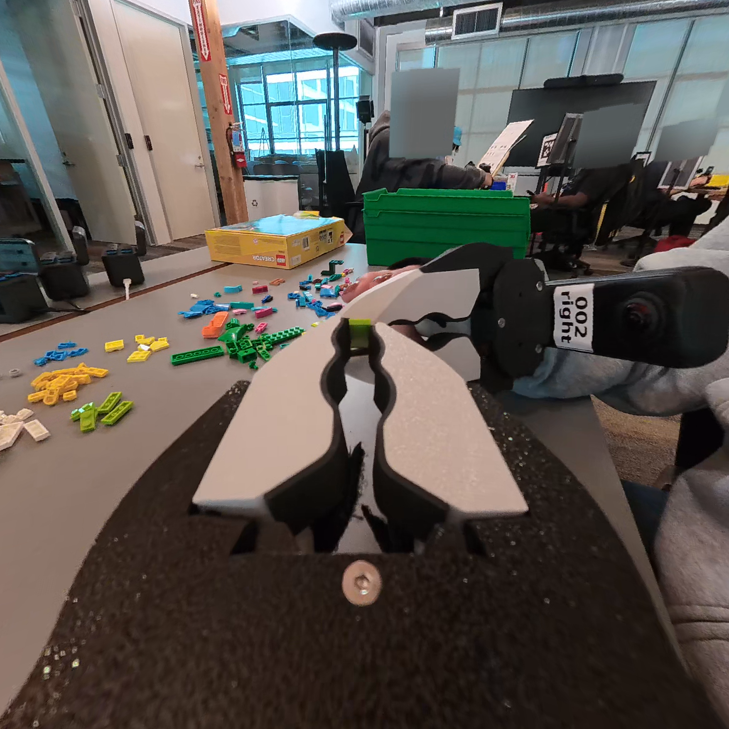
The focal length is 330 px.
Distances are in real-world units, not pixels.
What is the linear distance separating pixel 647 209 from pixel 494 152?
2105mm

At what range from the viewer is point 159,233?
4.035 meters

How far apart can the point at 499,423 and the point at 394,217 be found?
58.5 cm

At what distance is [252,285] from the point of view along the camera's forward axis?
1.761 feet

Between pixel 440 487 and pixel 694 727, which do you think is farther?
pixel 440 487

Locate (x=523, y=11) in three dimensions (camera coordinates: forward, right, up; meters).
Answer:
(4.274, 2.087, 4.681)

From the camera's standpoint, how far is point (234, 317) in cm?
42.5

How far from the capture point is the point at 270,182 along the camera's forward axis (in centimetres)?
418.0

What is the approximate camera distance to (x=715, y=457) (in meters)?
0.258

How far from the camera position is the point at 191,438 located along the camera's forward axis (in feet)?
0.252

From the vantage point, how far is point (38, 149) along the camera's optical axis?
11.250 feet

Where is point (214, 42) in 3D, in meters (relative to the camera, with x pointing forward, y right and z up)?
(2.818, -1.345, 2.859)

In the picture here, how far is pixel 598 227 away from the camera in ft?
9.708

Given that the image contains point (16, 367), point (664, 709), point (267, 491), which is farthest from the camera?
point (16, 367)

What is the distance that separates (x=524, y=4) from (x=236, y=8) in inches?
144.83

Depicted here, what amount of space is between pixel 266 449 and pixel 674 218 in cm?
472.8

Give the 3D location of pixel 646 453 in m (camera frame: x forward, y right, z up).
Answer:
(1.213, 0.986, -0.309)

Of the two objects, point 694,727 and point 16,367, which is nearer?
point 694,727

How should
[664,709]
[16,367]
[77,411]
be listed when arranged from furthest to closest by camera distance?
[16,367]
[77,411]
[664,709]

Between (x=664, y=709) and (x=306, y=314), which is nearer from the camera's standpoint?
(x=664, y=709)

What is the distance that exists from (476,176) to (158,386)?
238.6 centimetres

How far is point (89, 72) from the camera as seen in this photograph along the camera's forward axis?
3168 mm

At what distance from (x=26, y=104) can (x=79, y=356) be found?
5.067 meters
